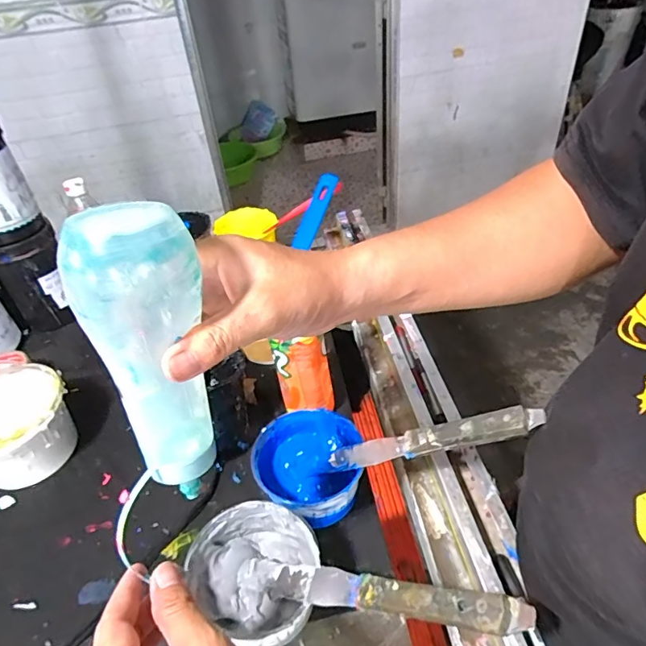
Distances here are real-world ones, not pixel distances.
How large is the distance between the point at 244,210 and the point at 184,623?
77.5cm

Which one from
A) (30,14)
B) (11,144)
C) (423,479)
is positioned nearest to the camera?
(423,479)

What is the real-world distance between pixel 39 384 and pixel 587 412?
0.580 m

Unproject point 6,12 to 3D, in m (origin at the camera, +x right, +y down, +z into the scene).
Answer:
(-1.018, -1.000, 1.514)

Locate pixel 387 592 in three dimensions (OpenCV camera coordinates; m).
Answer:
(0.046, 0.192, 0.336)

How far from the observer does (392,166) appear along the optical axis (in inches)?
87.41

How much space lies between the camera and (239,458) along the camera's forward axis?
57.3cm

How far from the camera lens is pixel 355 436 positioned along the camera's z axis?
51.7cm

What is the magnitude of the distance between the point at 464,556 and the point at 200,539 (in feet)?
0.829

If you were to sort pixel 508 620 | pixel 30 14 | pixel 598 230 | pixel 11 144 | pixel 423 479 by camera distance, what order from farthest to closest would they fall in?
pixel 11 144, pixel 30 14, pixel 423 479, pixel 598 230, pixel 508 620

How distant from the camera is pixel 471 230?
1.088 ft

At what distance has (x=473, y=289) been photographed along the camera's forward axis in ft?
1.128

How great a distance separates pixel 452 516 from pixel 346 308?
29.9cm

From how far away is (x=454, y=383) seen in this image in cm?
168.5

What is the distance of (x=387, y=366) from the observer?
2.182 feet

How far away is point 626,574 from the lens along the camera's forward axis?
9.60 inches

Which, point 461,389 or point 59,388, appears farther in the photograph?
point 461,389

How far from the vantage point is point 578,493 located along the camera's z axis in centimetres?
28.1

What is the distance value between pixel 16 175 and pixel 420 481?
2.256 ft

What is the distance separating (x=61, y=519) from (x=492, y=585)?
0.458 meters

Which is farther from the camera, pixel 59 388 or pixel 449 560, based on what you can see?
pixel 59 388

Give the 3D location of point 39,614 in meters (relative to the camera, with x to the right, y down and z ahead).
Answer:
(-0.276, 0.282, 0.458)

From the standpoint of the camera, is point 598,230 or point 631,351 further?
point 598,230
